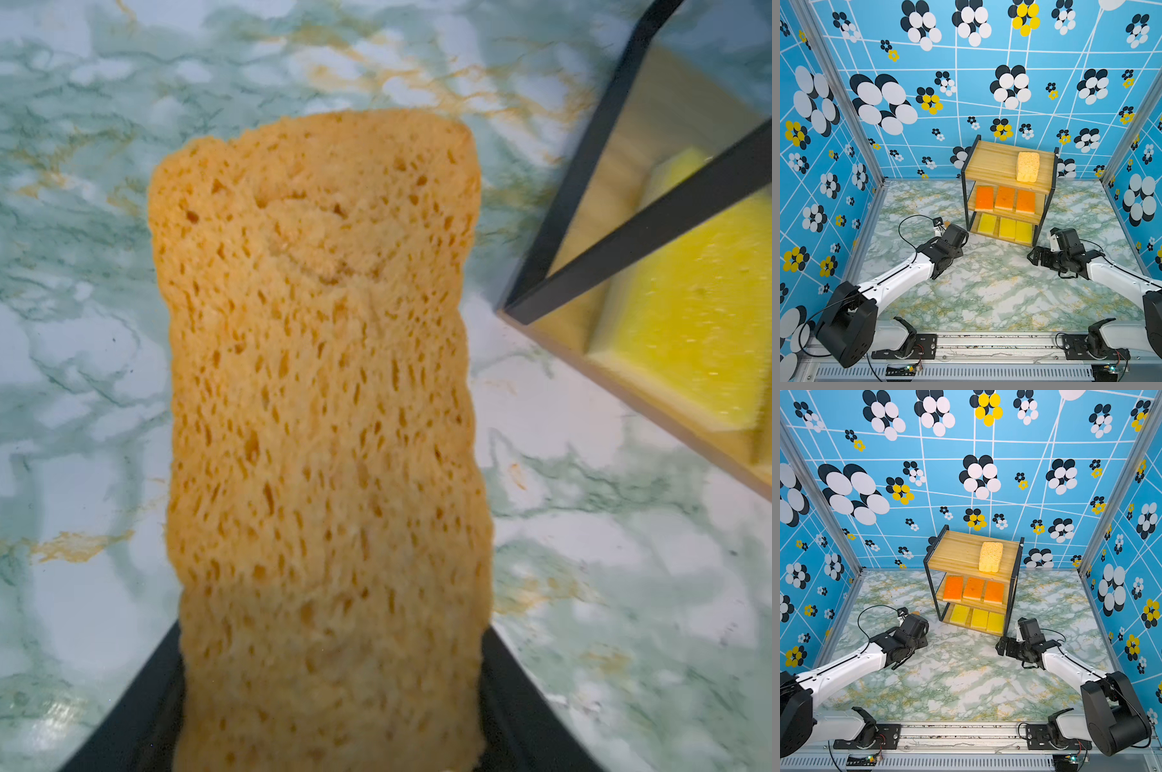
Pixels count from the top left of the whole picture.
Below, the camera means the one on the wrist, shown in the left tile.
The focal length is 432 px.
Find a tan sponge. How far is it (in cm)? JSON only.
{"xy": [319, 401], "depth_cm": 7.0}
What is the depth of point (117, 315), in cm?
19.4
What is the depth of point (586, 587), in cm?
19.6
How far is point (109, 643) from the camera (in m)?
0.17
